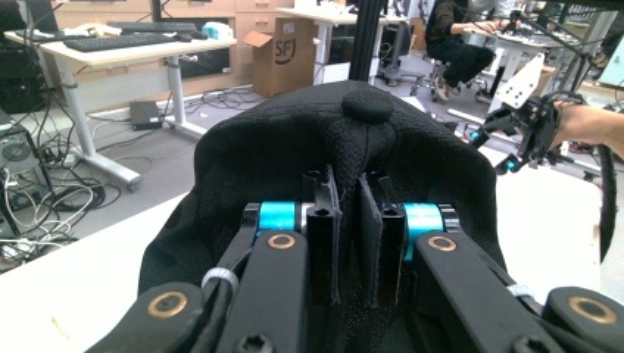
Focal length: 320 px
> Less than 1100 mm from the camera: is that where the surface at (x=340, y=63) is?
no
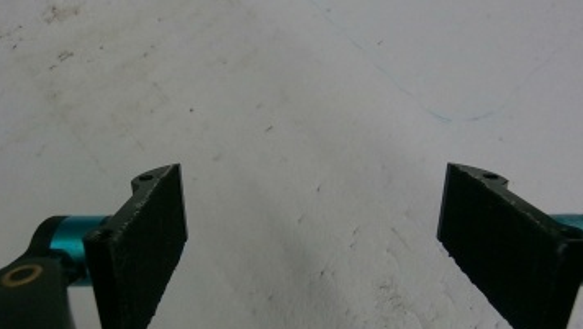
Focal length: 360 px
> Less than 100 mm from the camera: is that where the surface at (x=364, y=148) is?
no
